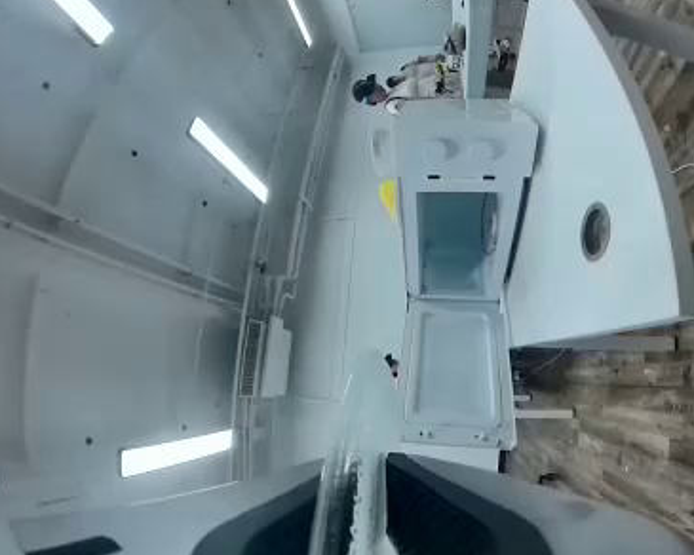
Less than 5 m between the lens and the spot at pixel (160, 213)?
[A] No
[B] Yes
[B]

I need to know if the spot at pixel (166, 394) is closer than 1 m to the camera.
[A] Yes
[B] No
[B]

At what distance from the camera does the spot at pixel (151, 122) appear?
[A] 4.92 m
[B] 9.38 m
[C] 1.35 m
[D] 2.58 m
[D]

Report the depth value at the spot at pixel (291, 413).
[A] 3.75 m
[B] 8.21 m
[C] 17.96 m
[D] 39.29 m
[A]

Of the two, the spot at pixel (350, 210) and the spot at pixel (128, 400), which one is farther back?
[A] the spot at pixel (128, 400)
[B] the spot at pixel (350, 210)
[B]

